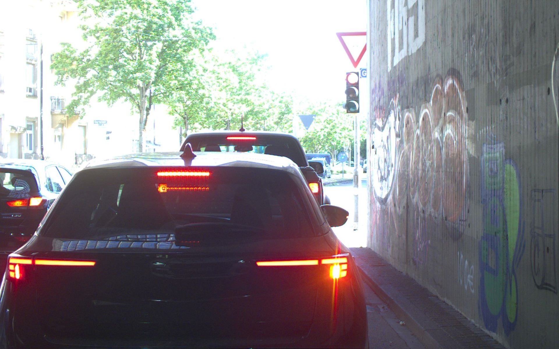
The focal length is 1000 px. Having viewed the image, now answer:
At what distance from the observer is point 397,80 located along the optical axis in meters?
13.5

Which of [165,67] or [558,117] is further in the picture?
[165,67]

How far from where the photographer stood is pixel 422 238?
11.5m

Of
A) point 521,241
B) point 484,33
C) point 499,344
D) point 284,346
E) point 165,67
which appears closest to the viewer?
point 284,346

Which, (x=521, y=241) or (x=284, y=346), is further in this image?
(x=521, y=241)

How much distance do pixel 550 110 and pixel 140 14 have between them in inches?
1903

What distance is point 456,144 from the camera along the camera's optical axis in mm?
9439

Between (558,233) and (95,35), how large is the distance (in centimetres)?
5277

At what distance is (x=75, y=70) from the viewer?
55476 millimetres

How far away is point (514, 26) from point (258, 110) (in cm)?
7111

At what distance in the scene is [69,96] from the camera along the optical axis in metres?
64.0

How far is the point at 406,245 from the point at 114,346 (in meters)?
8.61

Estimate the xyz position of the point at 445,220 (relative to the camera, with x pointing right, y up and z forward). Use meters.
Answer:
(1.69, -0.50, 10.04)

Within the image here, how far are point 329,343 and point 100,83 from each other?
173 feet

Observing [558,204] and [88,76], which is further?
[88,76]

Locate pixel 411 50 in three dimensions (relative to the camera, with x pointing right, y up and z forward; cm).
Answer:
(163, 146, 1219)

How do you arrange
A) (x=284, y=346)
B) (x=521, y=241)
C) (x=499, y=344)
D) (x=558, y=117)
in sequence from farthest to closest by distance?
(x=499, y=344)
(x=521, y=241)
(x=558, y=117)
(x=284, y=346)

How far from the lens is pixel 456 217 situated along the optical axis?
30.8 feet

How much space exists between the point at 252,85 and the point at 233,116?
2995 millimetres

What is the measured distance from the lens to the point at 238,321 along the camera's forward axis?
14.1 ft

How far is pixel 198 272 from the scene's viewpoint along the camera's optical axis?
430cm

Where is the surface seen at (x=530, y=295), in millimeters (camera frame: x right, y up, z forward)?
(1745, -855, 6895)

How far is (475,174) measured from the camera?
28.3 ft
